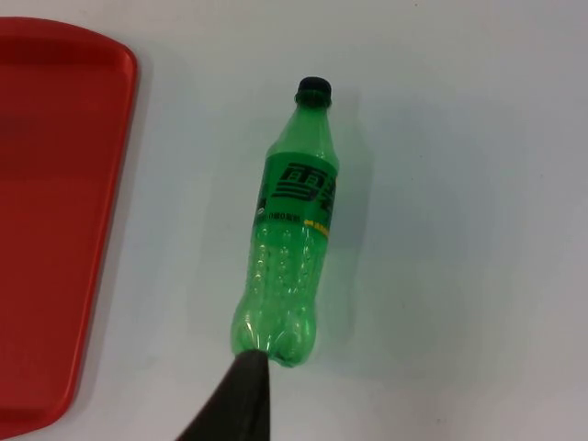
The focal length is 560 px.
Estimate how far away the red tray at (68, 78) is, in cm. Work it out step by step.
Actual size ~ 34.9 cm
Edges: (68, 25), (68, 405)
Size in the image = 405 - 25 = 380 px
Distance = focal length * actual size / size in the image = 560 * 34.9 / 380 = 51.4 cm
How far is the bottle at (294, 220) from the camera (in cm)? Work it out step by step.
Actual size ~ 5.8 cm
Edges: (255, 212), (329, 227)
Size in the image = sqrt((329 - 255)**2 + (227 - 212)**2) = 76 px
Distance = focal length * actual size / size in the image = 560 * 5.8 / 76 = 42.7 cm
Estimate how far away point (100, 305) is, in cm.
46.5
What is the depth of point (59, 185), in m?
0.505
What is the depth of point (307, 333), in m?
0.404
